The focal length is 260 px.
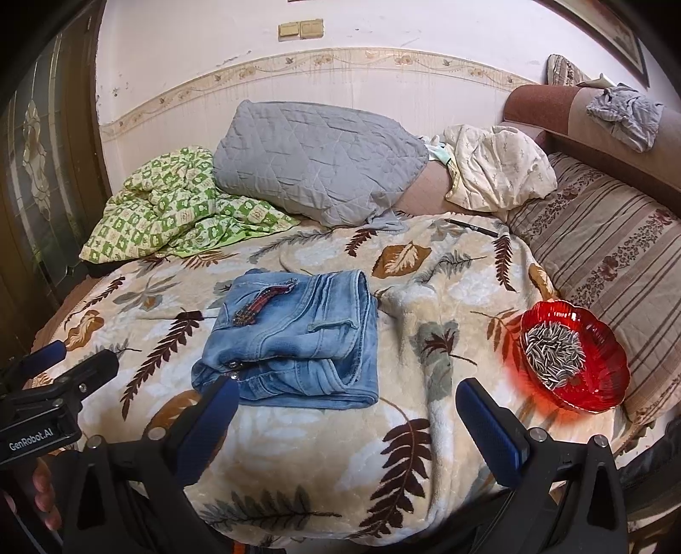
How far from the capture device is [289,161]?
58.8 cm

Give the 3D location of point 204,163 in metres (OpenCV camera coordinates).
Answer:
(-0.420, -0.412, 0.627)

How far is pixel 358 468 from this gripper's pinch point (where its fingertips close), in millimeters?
155

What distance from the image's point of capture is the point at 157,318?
1.261 feet

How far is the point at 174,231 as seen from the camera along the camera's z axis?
0.549 metres

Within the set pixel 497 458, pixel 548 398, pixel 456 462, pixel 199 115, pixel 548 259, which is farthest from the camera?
pixel 199 115

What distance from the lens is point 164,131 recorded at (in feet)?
2.528

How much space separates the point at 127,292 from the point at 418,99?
1.116 m

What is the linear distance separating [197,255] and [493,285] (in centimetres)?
65.1

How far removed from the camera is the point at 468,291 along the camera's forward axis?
428 mm

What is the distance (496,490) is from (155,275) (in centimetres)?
72.7

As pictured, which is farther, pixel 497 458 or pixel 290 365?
pixel 290 365

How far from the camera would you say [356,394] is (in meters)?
0.252

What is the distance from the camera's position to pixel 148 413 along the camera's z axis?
0.244 m

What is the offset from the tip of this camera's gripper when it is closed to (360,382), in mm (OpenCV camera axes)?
(15, 46, 125)

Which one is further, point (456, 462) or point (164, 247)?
point (164, 247)

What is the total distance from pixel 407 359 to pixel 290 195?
48.7 cm

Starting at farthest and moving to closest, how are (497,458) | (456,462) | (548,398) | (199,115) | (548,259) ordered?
(199,115), (548,259), (548,398), (456,462), (497,458)

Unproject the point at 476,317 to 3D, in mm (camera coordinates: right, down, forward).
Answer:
(208, 26, 375)

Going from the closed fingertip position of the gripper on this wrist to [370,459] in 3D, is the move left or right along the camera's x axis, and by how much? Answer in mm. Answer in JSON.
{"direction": "right", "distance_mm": 24}

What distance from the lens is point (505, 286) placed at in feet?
1.417

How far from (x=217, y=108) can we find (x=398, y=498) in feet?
4.083

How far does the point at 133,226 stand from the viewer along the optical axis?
1.763ft

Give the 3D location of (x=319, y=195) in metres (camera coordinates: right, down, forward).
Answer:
(-0.058, -0.246, 0.579)

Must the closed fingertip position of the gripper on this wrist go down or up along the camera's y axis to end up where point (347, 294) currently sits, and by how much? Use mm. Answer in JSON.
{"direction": "up", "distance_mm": 44}

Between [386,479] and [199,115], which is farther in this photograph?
[199,115]

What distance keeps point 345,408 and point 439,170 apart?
0.710 meters
